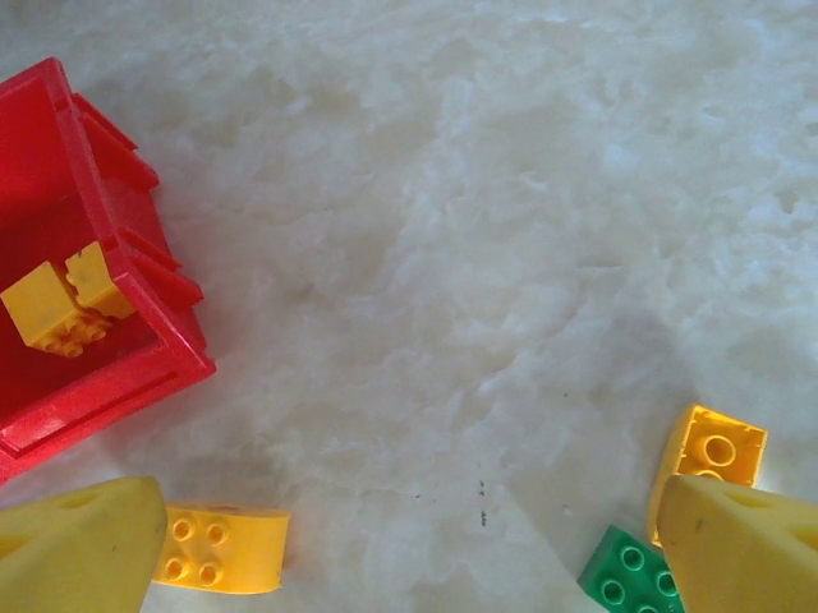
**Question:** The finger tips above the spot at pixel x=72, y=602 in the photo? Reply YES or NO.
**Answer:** YES

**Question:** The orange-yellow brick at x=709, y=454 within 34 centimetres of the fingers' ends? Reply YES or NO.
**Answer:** YES

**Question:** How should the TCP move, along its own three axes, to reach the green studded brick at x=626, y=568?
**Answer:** right 9.1 centimetres, down 11.6 centimetres and forward 7.3 centimetres

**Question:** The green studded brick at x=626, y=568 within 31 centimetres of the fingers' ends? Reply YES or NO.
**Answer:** YES

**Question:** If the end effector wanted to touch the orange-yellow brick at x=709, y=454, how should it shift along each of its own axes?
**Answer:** right 13.5 centimetres, down 8.3 centimetres and forward 10.5 centimetres

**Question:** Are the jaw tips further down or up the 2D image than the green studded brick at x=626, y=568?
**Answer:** up

